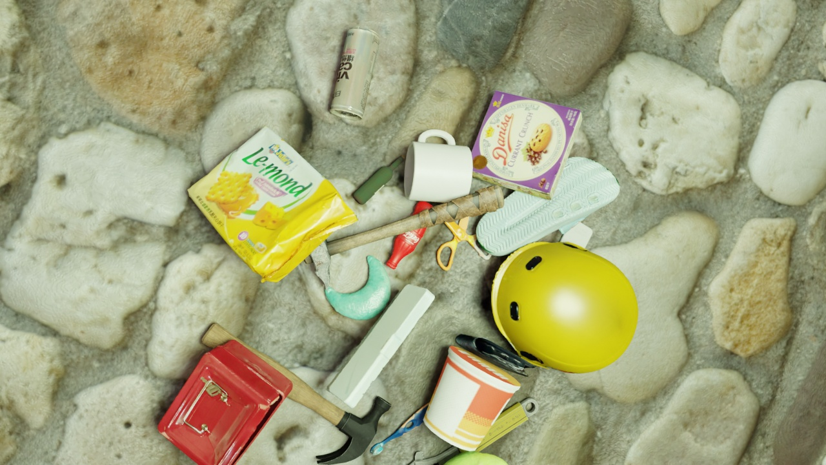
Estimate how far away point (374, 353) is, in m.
0.860
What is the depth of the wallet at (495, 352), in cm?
95.3
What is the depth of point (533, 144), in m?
0.931
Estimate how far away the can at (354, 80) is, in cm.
93.1
